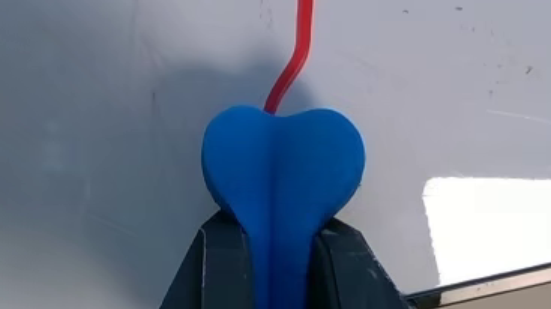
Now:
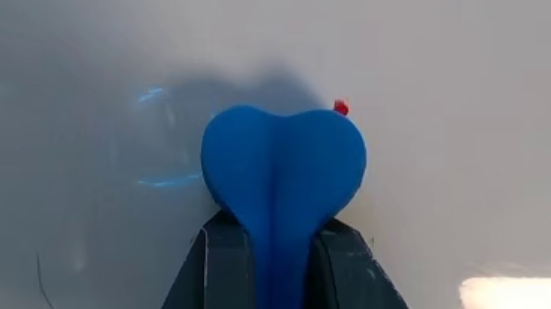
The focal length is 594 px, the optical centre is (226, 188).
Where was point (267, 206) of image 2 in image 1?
moved
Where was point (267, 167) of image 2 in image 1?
moved
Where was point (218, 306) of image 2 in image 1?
on the gripper
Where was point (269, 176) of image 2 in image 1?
moved
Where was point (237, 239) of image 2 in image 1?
on the gripper
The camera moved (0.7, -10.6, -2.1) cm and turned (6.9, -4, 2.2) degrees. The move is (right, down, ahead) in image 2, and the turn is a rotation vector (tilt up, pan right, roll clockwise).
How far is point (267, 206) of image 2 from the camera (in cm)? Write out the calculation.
Same point in image 1: it moved, so can't triangulate
Depth ≈ 10.8 cm
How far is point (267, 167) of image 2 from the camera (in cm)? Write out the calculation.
Same point in image 1: it moved, so can't triangulate
Depth ≈ 10.9 cm
